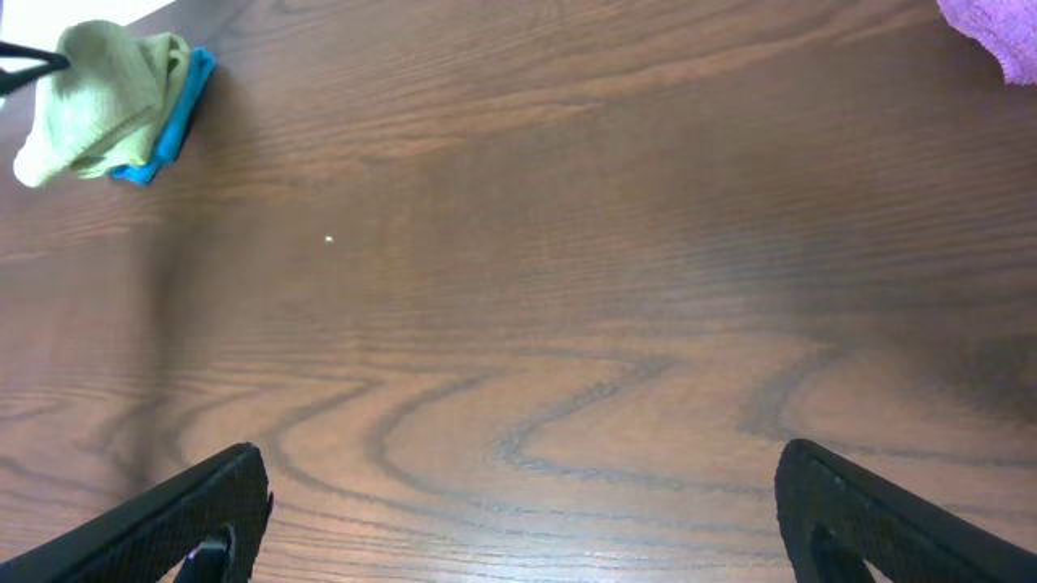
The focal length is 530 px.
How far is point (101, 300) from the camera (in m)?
0.539
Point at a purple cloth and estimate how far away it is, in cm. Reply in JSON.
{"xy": [981, 26], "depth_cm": 26.3}
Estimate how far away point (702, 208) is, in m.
0.310
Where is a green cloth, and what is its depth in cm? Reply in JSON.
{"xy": [106, 99], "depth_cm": 52.3}
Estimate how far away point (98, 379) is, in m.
0.500
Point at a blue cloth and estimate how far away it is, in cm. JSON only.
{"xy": [138, 175], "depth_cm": 55.9}
